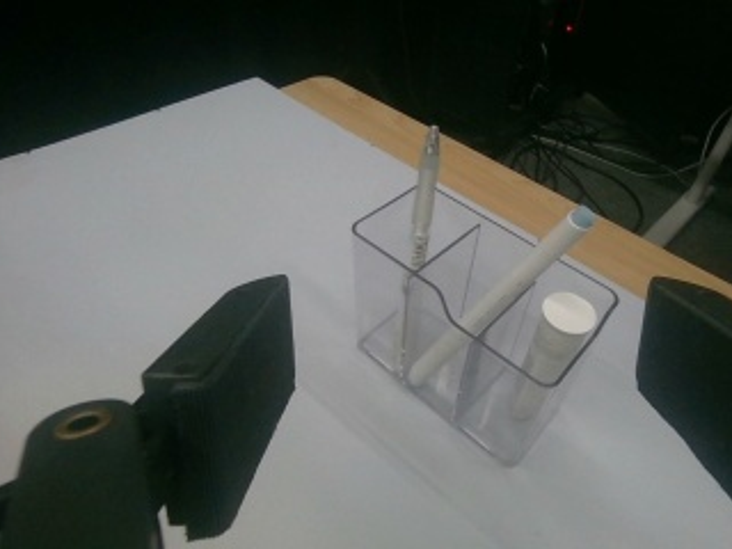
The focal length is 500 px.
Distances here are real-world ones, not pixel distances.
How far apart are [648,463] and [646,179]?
1.755 metres

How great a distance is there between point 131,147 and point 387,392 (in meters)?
0.358

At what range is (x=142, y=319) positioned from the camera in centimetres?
34.9

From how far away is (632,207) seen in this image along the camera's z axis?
1615 mm

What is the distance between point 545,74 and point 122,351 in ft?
6.172

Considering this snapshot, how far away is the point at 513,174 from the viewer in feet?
1.683

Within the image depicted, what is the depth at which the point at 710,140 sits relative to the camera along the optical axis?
149.3cm

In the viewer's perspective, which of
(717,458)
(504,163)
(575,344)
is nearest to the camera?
(717,458)

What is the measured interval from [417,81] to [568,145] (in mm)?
694

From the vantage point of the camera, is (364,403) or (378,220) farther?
(364,403)

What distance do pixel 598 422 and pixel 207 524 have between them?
0.930 ft

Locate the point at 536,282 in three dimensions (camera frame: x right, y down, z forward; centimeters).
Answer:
(9.0, 0.4, 25.4)

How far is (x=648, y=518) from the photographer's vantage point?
25.3 cm

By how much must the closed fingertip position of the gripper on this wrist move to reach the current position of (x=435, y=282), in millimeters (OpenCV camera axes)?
(18, -2, 152)

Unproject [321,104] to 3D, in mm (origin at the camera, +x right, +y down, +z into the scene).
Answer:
(-52, -206, 608)

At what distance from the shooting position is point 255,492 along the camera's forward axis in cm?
26.6

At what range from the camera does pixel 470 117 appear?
1744 mm

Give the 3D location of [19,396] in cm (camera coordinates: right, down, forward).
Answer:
(-20.0, 7.1, 30.7)

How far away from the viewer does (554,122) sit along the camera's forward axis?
6.570ft

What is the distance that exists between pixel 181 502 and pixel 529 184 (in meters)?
0.491

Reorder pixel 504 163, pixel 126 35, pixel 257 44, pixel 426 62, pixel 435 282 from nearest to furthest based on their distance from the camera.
pixel 435 282 → pixel 126 35 → pixel 257 44 → pixel 426 62 → pixel 504 163

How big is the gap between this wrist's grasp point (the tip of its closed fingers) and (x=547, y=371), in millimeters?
157

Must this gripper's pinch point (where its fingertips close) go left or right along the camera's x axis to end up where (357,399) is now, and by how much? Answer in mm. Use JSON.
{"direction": "left", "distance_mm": 24}

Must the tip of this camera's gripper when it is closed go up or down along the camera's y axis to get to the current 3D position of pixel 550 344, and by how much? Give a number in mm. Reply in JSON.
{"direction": "down", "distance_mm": 28}

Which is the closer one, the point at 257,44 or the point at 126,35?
the point at 126,35

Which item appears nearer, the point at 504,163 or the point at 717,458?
the point at 717,458

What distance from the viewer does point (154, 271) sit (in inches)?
14.97
